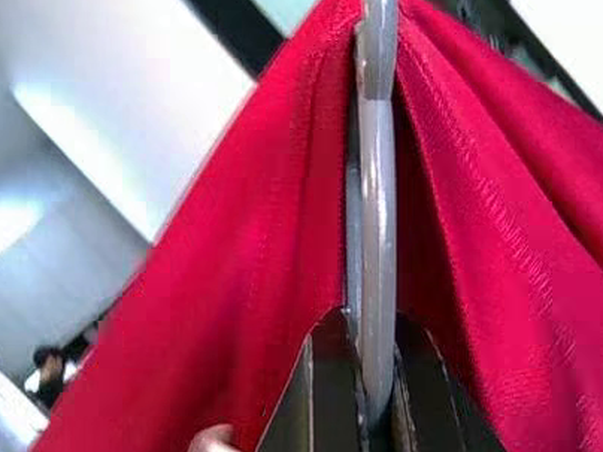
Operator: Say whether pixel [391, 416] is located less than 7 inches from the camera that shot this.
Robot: Yes.
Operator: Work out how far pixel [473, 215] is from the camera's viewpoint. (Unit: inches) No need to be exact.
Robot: About 4 inches.
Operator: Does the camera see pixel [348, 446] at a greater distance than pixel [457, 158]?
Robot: No.
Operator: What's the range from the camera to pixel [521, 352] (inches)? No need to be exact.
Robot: About 4 inches.
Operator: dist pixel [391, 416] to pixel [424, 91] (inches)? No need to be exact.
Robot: About 2 inches.
